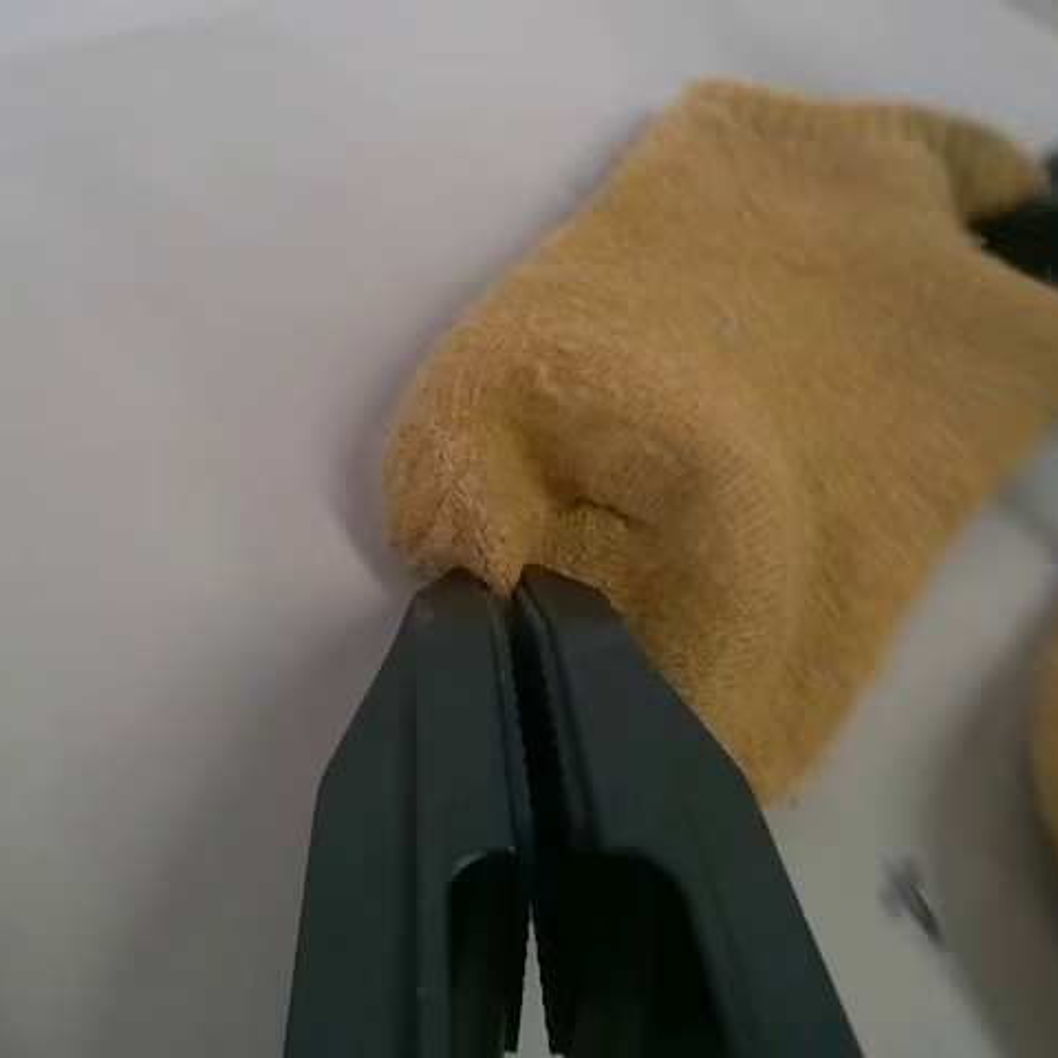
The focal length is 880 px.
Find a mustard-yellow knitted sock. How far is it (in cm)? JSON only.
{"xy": [732, 406], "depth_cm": 10.7}
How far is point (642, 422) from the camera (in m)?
0.10
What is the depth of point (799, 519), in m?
0.10
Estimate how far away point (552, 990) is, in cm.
7.0
